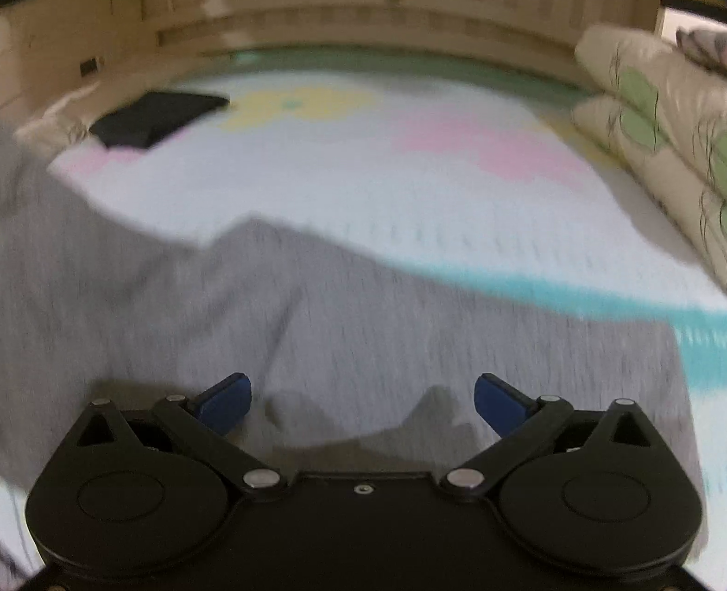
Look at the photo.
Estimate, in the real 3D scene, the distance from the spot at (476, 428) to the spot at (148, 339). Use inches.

8 inches.

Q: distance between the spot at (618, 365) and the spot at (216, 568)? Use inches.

9 inches.

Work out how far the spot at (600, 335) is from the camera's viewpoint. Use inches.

7 inches.

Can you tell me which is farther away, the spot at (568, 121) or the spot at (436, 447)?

The spot at (568, 121).

